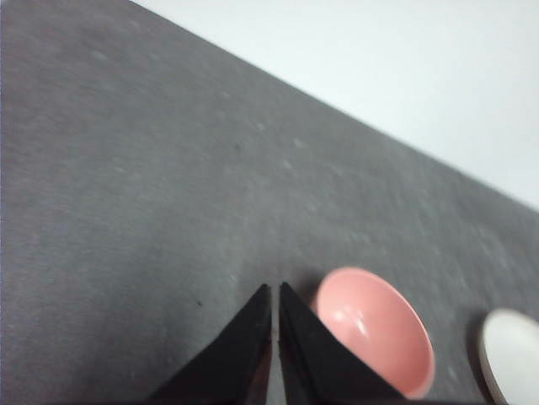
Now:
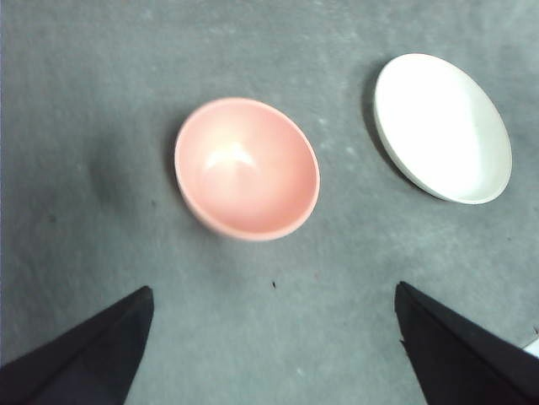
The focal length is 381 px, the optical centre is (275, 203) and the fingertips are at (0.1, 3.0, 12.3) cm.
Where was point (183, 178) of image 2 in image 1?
[323, 315]
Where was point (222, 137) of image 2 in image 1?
[352, 301]
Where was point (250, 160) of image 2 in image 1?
[366, 332]
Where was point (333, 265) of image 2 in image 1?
out of view
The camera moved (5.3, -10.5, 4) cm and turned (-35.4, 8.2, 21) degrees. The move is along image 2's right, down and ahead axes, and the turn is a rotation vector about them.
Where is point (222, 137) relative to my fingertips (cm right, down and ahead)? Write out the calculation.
Same point in image 1: (352, 301)
Lens distortion: small
Corrected for the turn = (352, 301) rotated by (35.4, -8.2, -21) degrees = (284, 36)
Shift in y = 36 − 137 = -101 px
Pixels from centre = 36 − 203 = -167 px
Depth = (focal length × move down − pixels from centre × move ahead) / shift = (381 × (-10.5) − (-167) × 4) / (-101) = (-4000.5 − (-668)) / (-101) = -3332.5 / (-101) = 33.0 cm
Right of the camera = (x − centre x) × depth / focal length = (222 − 275) × 33.0 / 381 = -4.6 cm
Down from the camera = (y − centre y) × depth / focal length = (137 − 203) × 33.0 / 381 = -5.7 cm
Offset = (right, down, depth) − fingertips = (-4.6, -5.7, 33.0) − (0.1, 3.0, 12.3) = (-4.7, -8.7, 20.7) cm
Between the fingers? no
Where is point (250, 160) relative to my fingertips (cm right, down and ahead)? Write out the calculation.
Same point in image 1: (366, 332)
Lens distortion: small
Corrected for the turn = (366, 332) rotated by (35.4, -8.2, -21) degrees = (306, 62)
Shift in y = 62 − 160 = -98 px
Pixels from centre = 62 − 203 = -141 px
Depth = (focal length × move down − pixels from centre × move ahead) / shift = (381 × (-10.5) − (-141) × 4) / (-98) = (-4000.5 − (-564)) / (-98) = -3436.5 / (-98) = 35.1 cm
Right of the camera = (x − centre x) × depth / focal length = (250 − 275) × 35.1 / 381 = -2.3 cm
Down from the camera = (y − centre y) × depth / focal length = (160 − 203) × 35.1 / 381 = -4.0 cm
Offset = (right, down, depth) − fingertips = (-2.3, -4.0, 35.1) − (0.1, 3.0, 12.3) = (-2.4, -7.0, 22.8) cm
Between the fingers? no
